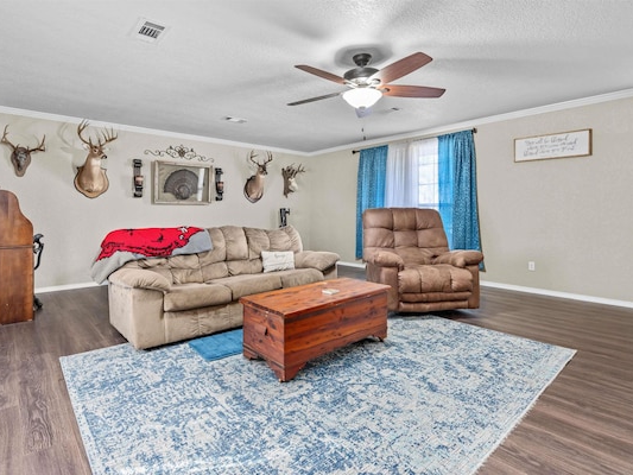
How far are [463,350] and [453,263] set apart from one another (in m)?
1.37

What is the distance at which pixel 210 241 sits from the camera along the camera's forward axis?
3798 mm

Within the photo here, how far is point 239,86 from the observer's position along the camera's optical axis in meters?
3.74

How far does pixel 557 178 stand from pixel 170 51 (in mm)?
4652

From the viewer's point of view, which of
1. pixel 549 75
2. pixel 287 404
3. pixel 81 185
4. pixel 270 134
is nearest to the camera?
pixel 287 404

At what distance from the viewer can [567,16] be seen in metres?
2.51

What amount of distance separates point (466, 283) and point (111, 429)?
10.8 ft

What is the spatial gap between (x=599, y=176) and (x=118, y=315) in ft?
17.7

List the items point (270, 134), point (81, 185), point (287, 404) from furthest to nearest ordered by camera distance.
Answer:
point (270, 134) → point (81, 185) → point (287, 404)

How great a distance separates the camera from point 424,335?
3.20m

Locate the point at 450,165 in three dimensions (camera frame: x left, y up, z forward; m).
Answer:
(-2.02, 1.09, 5.56)

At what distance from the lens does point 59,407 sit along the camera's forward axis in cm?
193

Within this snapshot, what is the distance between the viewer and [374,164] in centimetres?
657

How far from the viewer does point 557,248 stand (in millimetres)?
4699

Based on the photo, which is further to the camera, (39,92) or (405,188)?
(405,188)

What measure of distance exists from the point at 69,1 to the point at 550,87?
14.4ft

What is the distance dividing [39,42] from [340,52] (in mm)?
2349

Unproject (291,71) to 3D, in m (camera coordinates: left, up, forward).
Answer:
(0.24, 1.57, 3.38)

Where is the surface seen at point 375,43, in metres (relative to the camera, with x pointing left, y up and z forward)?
(-0.46, 1.51, 2.82)

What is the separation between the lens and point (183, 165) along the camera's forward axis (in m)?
5.88

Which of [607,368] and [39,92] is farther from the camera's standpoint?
[39,92]

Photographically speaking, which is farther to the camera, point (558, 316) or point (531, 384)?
point (558, 316)

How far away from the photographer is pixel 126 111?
4501mm
